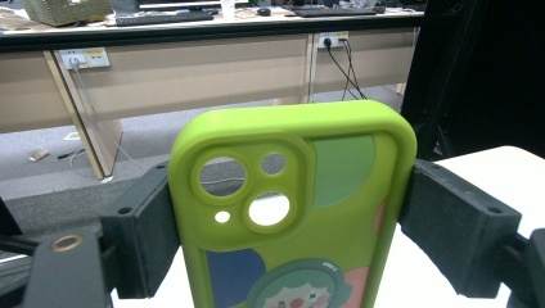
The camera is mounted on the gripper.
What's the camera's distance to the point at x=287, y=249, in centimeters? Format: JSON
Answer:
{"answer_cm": 9.4}
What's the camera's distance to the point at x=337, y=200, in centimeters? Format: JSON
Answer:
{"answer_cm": 9.0}
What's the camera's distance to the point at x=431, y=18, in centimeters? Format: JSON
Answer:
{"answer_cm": 109.8}
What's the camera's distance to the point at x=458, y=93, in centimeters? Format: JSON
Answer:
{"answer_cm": 126.2}
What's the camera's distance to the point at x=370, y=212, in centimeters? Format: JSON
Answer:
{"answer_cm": 9.5}
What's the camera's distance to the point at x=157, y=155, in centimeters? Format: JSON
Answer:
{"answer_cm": 177.6}
